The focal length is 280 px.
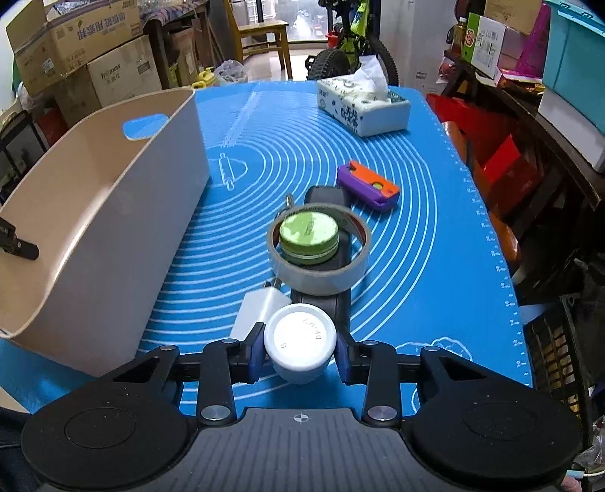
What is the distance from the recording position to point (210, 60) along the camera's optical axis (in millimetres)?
1466

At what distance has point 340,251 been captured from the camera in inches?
9.18

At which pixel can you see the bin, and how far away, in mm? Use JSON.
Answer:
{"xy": [106, 212], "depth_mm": 145}

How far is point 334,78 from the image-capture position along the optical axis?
38.8 cm

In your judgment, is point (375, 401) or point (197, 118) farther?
point (197, 118)

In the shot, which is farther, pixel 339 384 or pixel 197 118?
pixel 197 118

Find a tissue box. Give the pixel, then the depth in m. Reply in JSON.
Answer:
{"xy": [363, 105], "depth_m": 0.333}

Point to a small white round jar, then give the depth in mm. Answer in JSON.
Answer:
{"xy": [300, 343], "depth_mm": 124}

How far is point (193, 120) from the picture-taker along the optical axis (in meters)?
0.241

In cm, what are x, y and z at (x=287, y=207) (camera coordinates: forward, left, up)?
(29.3, 1.5, 6.3)

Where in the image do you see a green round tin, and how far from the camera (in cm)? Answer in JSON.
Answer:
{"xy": [308, 237], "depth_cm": 22.2}

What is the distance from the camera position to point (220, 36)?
149.7cm

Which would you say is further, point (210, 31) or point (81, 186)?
point (210, 31)

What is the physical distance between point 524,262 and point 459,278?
0.624 m

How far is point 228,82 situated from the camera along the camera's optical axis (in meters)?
1.458

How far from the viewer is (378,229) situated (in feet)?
0.890

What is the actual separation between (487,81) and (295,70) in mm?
1730

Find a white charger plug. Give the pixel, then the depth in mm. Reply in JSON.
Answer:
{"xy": [261, 309], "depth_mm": 189}

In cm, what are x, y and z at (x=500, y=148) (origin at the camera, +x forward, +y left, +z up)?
(64.3, -59.8, 35.7)

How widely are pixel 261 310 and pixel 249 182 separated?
0.191m

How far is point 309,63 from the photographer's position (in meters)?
0.875

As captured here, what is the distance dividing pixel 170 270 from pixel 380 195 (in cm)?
21.9
